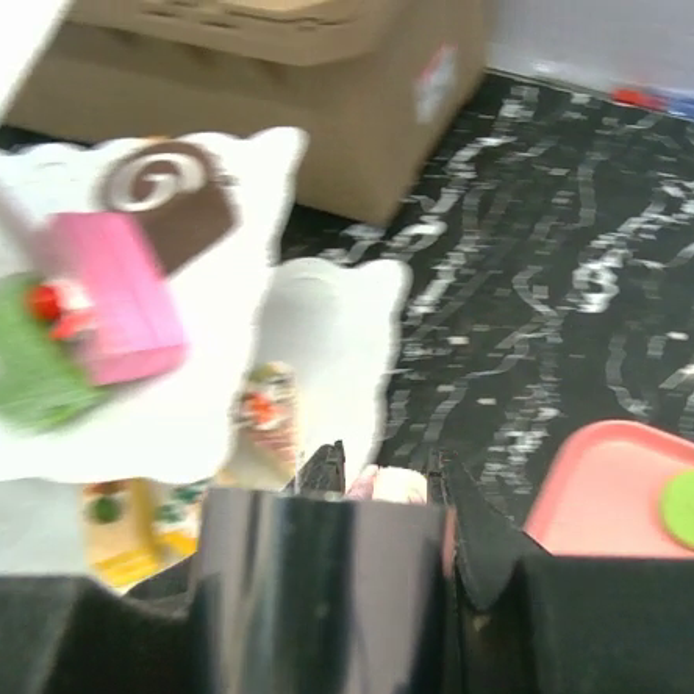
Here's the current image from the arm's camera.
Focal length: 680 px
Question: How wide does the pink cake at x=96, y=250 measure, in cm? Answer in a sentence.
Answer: That'd be about 4.1 cm.

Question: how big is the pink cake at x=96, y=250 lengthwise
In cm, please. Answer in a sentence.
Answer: I'd guess 7.0 cm.

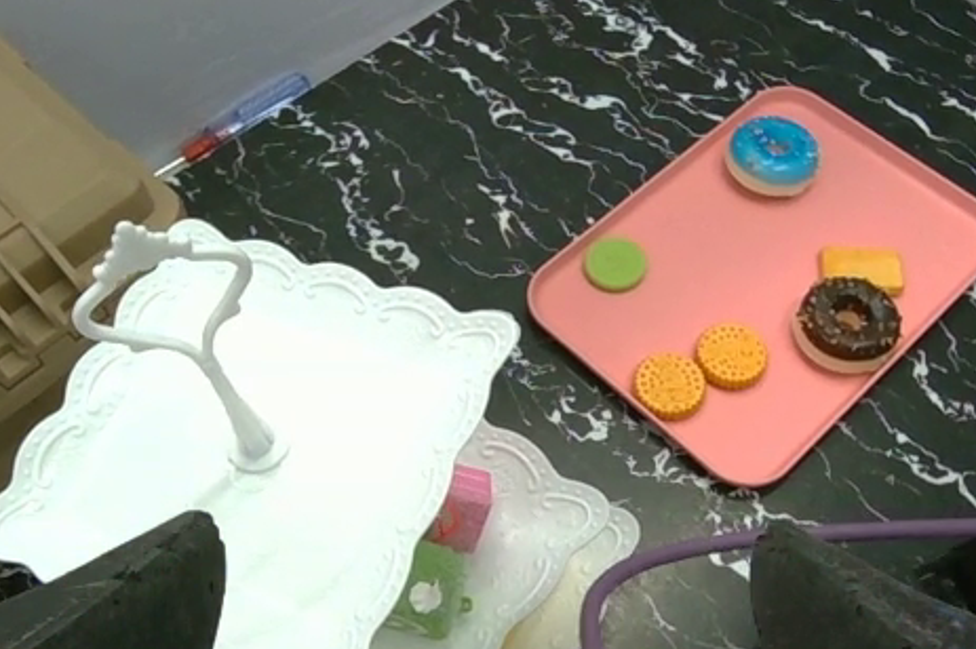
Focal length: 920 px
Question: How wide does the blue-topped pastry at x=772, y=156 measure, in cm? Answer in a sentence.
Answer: That'd be about 6.5 cm.

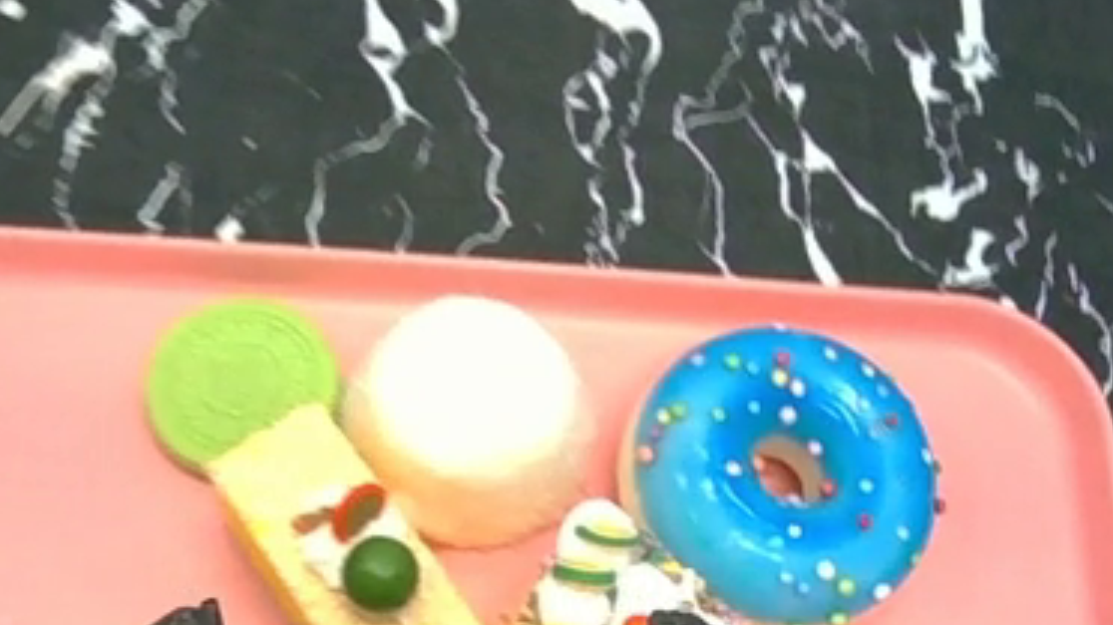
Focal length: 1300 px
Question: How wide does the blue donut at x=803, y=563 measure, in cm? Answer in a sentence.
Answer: That'd be about 6.4 cm.

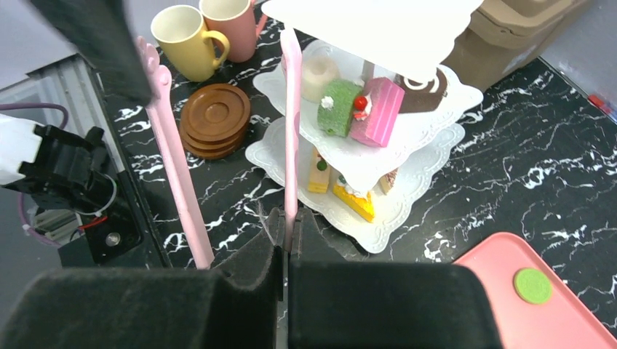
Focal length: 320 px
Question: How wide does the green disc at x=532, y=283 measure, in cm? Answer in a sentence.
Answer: That'd be about 4.7 cm.

